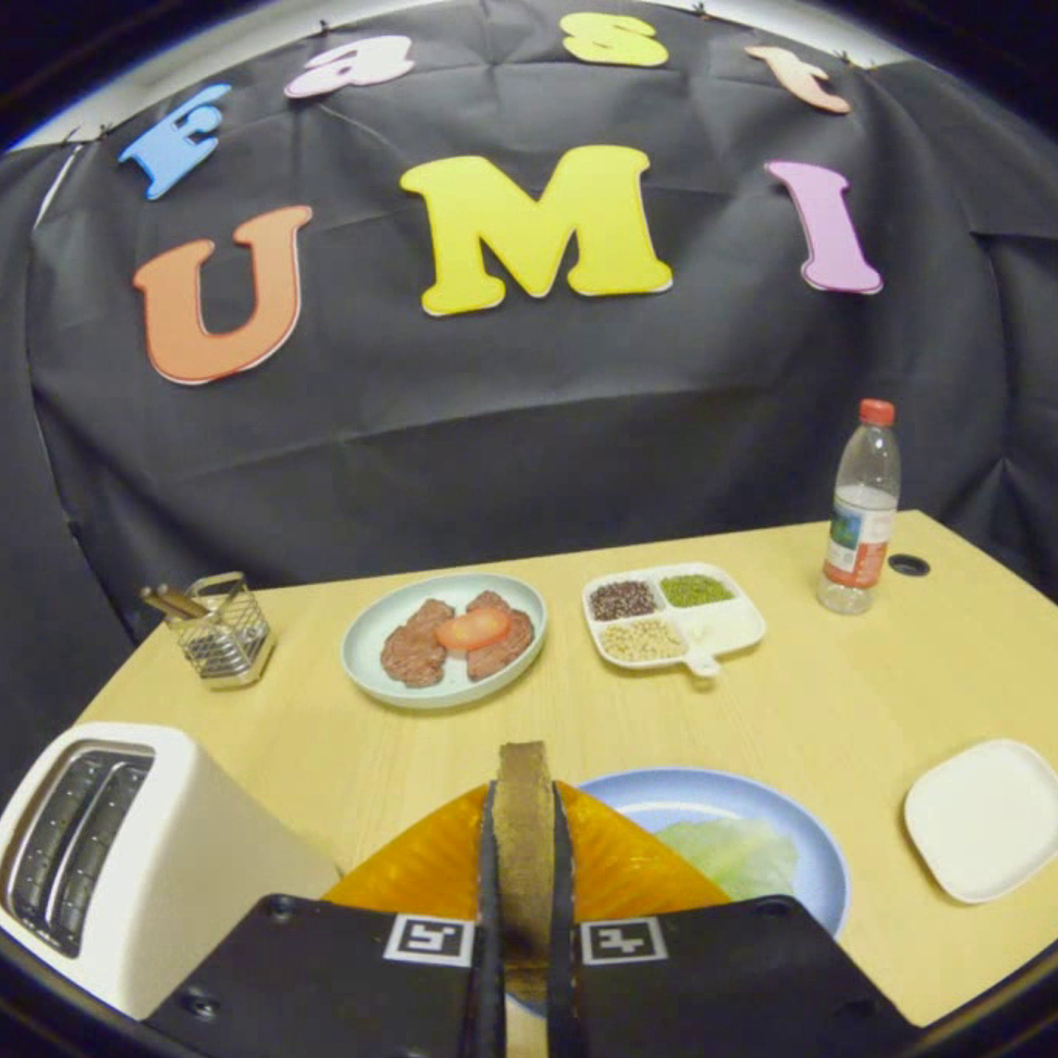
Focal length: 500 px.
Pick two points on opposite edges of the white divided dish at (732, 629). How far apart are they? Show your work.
True size ≈ 16.9 cm
Opposite edges: (587, 620), (764, 620)
Size in the image = 764 − 587 = 177 px
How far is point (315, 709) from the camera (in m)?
0.401
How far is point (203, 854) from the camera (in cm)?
12.4
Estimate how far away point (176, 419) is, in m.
0.579
